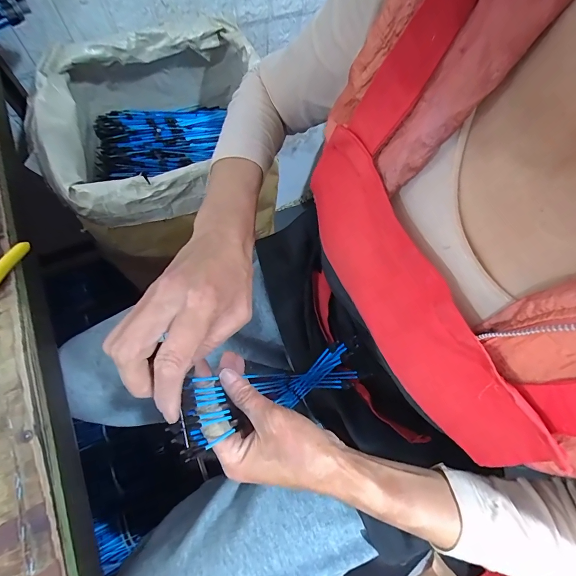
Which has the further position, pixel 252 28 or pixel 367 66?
pixel 252 28

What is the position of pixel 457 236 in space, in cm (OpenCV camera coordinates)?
(10.1, -3.1, 19.6)

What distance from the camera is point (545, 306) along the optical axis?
0.496 ft

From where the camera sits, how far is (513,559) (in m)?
0.248

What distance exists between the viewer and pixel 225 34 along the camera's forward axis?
589 mm

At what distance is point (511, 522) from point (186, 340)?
0.284 meters

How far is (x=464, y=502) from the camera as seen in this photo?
0.259 m

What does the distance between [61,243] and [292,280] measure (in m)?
0.729

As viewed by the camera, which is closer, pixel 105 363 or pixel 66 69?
pixel 105 363

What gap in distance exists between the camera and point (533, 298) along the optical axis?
15.8 cm

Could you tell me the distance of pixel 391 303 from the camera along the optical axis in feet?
0.753

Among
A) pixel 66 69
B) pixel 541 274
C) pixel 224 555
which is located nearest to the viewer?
pixel 541 274

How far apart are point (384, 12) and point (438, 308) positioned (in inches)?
6.77

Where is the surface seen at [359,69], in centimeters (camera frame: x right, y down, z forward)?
(4.6, -14.0, 21.0)

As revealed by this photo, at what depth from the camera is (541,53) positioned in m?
0.143

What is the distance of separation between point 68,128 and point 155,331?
1.380 ft

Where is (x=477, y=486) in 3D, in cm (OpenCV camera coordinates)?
(16.1, 16.9, 27.7)

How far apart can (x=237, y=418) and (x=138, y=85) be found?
0.637 meters

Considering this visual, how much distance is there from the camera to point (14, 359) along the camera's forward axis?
0.292m

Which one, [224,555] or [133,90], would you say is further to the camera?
[133,90]

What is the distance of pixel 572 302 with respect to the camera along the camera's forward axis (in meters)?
0.140

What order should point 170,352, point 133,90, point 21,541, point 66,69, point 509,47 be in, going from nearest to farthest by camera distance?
1. point 509,47
2. point 170,352
3. point 21,541
4. point 66,69
5. point 133,90
